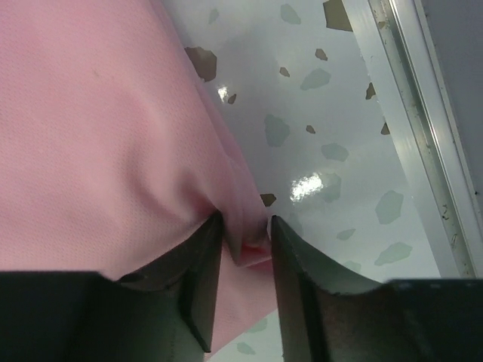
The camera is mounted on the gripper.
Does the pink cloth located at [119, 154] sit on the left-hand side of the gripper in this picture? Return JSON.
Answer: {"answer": true}
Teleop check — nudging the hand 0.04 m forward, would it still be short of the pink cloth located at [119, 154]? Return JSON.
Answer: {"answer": false}
